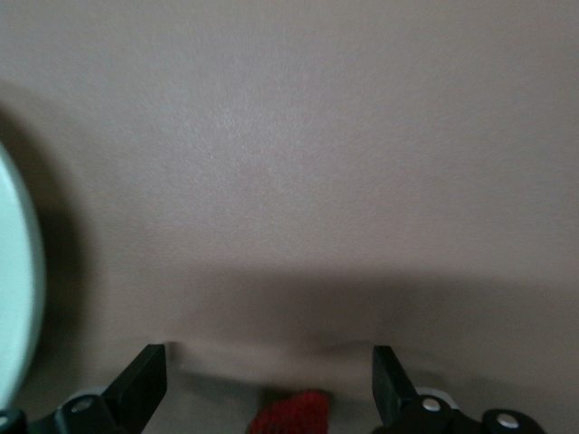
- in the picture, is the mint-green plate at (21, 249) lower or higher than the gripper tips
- In the picture, the mint-green plate at (21, 249) appears higher than the gripper tips.
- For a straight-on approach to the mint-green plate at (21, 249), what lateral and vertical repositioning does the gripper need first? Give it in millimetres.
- 87 mm to the left and 55 mm up, roughly.
